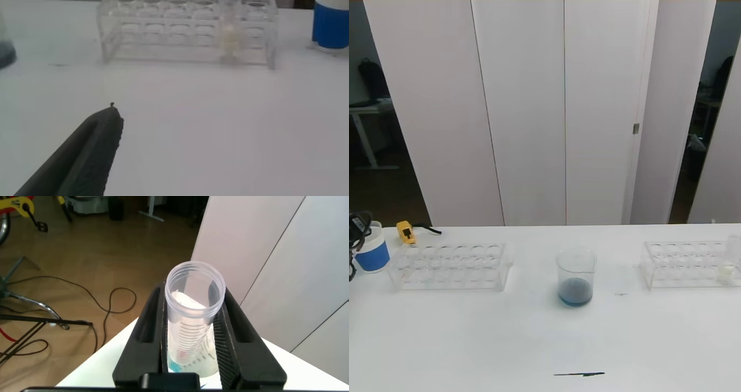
Input: What's the z-distance of pixel (327,81) from the camera? Round it.
Output: About 44 centimetres
Input: checking depth order, pixel (262,101) or pixel (158,144) nearer the camera?
Output: Pixel (158,144)
Input: What depth would a depth sensor at the camera report for pixel (128,22)? Round it.
Output: About 49 centimetres
Input: Depth reading at pixel (327,177)? Round it.
Output: About 30 centimetres
